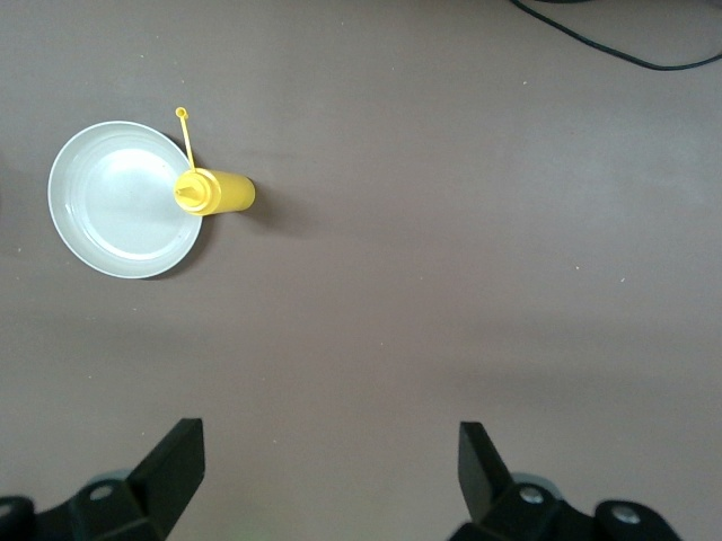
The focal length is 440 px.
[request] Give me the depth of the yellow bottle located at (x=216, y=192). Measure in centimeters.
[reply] Roughly 42.7 cm.
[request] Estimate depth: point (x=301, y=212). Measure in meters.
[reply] It's 0.575 m away.
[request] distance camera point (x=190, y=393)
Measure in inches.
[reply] Looks like 24.4 in.
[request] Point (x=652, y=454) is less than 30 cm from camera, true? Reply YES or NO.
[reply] NO
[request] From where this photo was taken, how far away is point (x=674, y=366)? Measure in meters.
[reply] Its depth is about 0.604 m.
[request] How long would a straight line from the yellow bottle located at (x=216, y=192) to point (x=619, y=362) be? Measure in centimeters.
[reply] Best guess: 57.0 cm.
